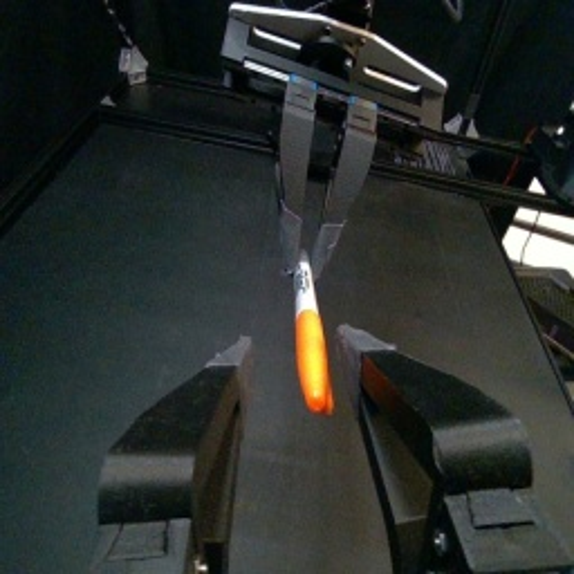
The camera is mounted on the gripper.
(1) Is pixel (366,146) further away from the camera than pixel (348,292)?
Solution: No.
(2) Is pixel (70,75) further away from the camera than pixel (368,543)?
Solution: Yes.
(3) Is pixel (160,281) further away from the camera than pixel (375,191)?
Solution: No.
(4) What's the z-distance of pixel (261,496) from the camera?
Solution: 12.8 in.
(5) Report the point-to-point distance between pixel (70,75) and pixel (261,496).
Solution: 24.5 in.
